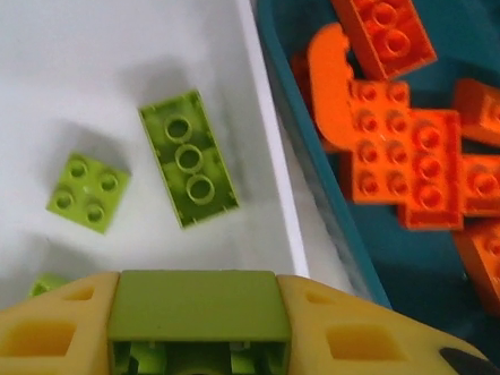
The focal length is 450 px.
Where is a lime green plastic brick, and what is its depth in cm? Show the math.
Position in the image: (195, 172)
Edge pixels: (168, 99), (210, 215)
Apparent span = √((210 − 168)² + (215 − 99)²) = 123 px
True span ≈ 6.2 cm
Depth = focal length × true span ÷ apparent span = 450 × 6.2 ÷ 123 = 22.7 cm
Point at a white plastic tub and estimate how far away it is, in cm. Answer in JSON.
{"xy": [28, 1], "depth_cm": 23.9}
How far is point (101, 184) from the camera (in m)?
0.216
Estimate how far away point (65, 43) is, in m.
0.240
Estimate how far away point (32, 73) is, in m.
0.238
